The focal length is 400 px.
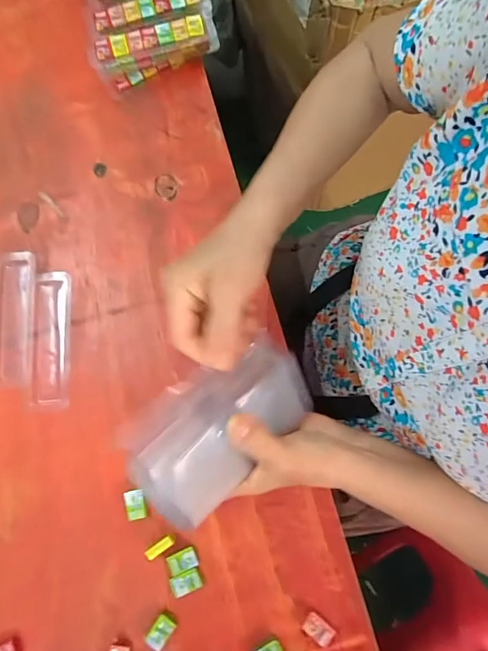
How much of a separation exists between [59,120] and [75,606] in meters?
0.489

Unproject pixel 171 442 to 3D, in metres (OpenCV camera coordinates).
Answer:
(-0.053, 0.085, 0.299)

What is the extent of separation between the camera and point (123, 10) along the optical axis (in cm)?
42.3

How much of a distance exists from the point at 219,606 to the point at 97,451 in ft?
0.577

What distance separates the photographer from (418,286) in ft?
0.932

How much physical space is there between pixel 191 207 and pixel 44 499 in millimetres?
320

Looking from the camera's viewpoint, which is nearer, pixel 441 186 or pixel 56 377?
pixel 441 186

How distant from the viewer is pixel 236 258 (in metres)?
0.272

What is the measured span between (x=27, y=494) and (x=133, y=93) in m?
0.433

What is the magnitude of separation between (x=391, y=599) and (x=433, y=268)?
3.052ft

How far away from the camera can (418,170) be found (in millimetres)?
286

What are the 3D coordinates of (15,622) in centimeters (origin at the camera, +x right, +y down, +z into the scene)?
(-20.4, 26.3, 37.6)

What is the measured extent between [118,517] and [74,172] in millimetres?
358

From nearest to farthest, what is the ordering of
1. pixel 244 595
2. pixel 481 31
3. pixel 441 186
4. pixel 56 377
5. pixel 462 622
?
pixel 481 31 < pixel 441 186 < pixel 244 595 < pixel 56 377 < pixel 462 622

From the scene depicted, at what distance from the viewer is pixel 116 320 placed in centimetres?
41.5

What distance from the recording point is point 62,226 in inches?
16.98

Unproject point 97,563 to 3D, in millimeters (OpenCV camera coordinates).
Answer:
(-132, 215, 378)

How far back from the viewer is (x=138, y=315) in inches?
16.35

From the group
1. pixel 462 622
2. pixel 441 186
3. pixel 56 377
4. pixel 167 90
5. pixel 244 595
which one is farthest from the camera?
pixel 462 622

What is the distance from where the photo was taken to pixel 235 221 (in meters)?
0.283

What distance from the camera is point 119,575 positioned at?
37.5 centimetres

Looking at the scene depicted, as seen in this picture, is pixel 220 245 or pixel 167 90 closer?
pixel 220 245

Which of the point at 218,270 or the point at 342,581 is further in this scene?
the point at 342,581
